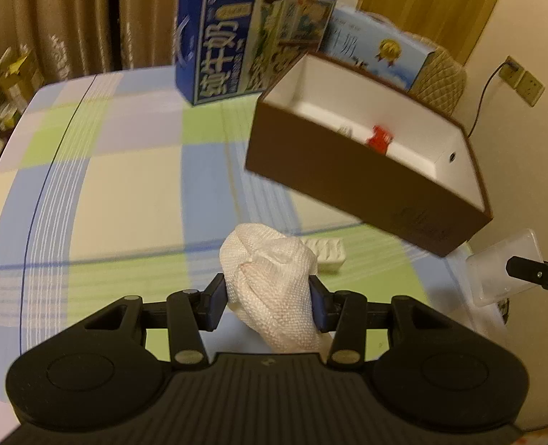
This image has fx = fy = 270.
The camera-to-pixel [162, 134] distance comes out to 13 inches.
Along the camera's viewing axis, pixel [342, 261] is 9 inches out.
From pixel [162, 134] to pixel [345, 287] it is 12 inches.
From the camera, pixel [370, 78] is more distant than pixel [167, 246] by 4 inches.
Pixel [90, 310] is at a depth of 8 inches.
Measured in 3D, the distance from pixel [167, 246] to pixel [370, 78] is 14 inches.
